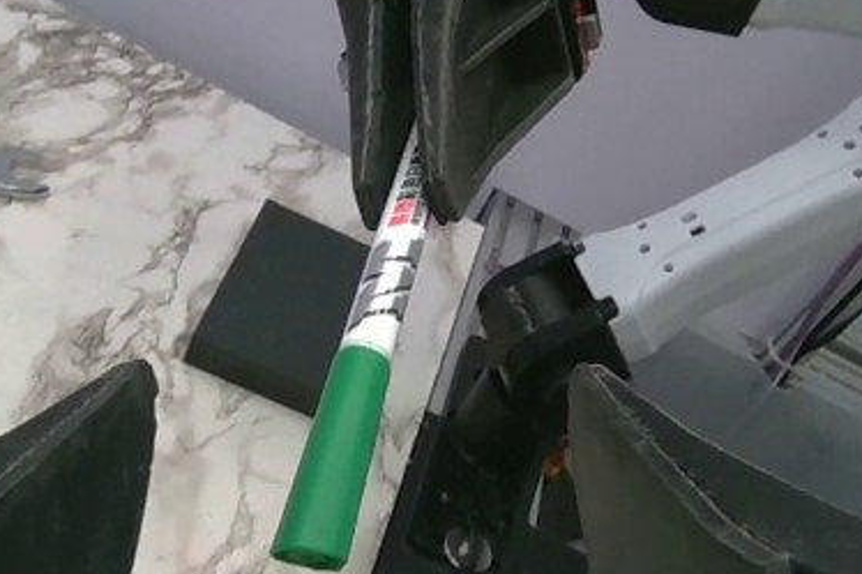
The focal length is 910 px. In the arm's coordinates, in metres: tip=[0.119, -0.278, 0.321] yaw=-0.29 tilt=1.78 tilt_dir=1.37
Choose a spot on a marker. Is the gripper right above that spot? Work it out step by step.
Marker: at (314, 538)
Spot straight below the gripper: (348, 409)
Offset right in the picture: about -0.002 m
Offset up in the picture: about -0.025 m
Picture right, in the arm's axes = (cos(yaw), sin(yaw)) = (cos(-0.29), sin(-0.29)) = (0.958, -0.286)
Picture up, in the arm's axes = (-sin(yaw), cos(yaw)) = (0.286, 0.958)
Move = offset right * picture right + offset up * picture up = -0.002 * (0.958, -0.286) + (-0.025) * (0.286, 0.958) = (-0.009, -0.023) m
New position = tip + move = (0.119, -0.278) + (-0.009, -0.023) = (0.110, -0.301) m
Length of the move = sqrt((-0.009)^2 + (-0.023)^2) = 0.025 m
Lined up (within 0.02 m)? 0.025 >= 0.02, so no
